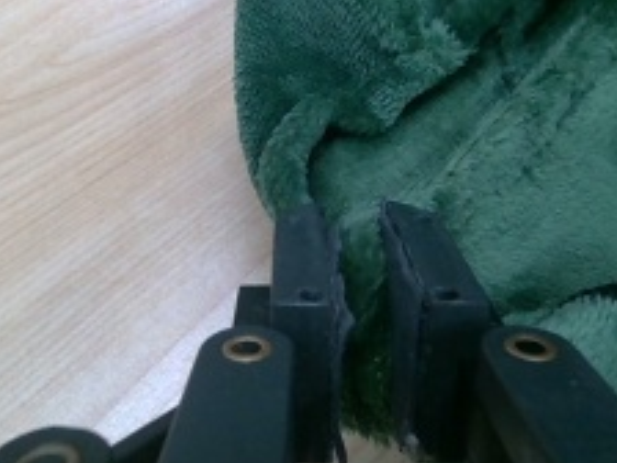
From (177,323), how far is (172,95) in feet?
0.256

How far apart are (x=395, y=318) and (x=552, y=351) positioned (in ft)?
0.080

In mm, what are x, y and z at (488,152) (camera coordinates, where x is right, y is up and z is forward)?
(33, 14, 109)

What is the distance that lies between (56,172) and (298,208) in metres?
0.118

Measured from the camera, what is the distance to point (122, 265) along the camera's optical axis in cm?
17.5

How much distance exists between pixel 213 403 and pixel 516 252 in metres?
0.067

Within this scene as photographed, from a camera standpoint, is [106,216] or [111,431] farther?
[106,216]

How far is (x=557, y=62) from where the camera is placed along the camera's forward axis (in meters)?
0.120

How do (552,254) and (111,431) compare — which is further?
(111,431)

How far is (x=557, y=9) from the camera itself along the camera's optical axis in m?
0.128

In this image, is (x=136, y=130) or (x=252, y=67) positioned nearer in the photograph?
(x=252, y=67)

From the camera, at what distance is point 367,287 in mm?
94

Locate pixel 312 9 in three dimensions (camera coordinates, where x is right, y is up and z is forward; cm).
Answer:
(0.1, 4.3, 11.4)

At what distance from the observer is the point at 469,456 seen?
0.078 meters

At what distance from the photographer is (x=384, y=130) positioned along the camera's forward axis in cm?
11.2

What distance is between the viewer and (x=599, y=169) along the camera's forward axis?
11.9 cm

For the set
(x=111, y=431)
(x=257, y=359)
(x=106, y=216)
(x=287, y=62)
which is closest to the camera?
(x=257, y=359)

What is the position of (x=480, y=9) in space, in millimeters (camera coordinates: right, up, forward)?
(32, 42, 113)

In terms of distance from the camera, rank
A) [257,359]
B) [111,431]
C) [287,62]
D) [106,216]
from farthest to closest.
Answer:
[106,216]
[111,431]
[287,62]
[257,359]

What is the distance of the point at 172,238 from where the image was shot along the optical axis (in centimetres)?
17.9

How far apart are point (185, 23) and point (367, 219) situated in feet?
0.473

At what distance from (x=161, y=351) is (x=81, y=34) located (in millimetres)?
117

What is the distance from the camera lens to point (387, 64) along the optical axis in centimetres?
11.0
